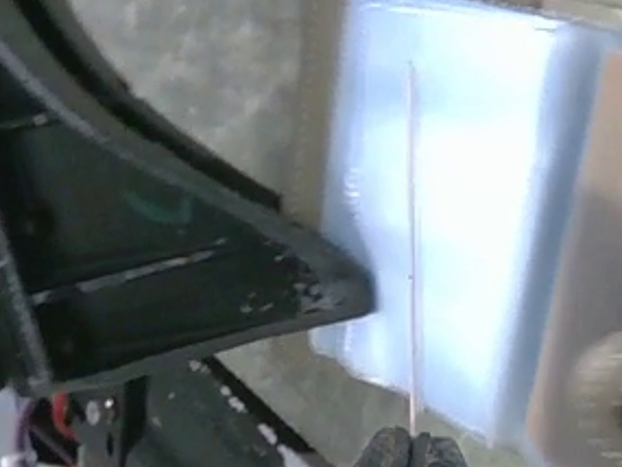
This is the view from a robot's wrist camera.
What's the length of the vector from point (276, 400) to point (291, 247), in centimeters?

About 9.8 cm apart.

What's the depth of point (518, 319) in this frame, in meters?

Approximately 0.208 m.

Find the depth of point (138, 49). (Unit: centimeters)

Close to 39.3 cm.

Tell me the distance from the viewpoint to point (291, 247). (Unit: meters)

0.238 m, roughly.

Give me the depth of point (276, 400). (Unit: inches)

About 12.6 in from the camera.

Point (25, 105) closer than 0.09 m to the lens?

No.

